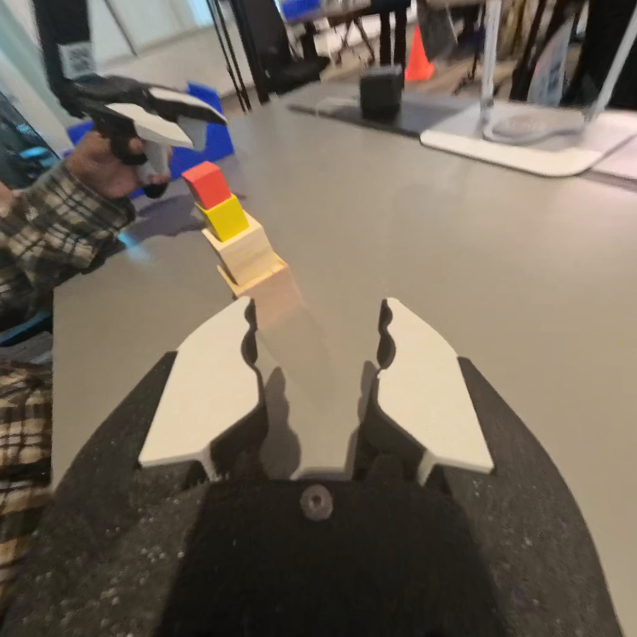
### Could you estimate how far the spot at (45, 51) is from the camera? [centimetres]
approximately 26.7 cm

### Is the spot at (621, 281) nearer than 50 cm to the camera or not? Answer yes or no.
yes

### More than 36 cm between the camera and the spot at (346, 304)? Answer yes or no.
no

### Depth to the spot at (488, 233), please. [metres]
approximately 0.275 m

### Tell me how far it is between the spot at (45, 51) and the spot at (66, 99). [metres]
approximately 0.038 m

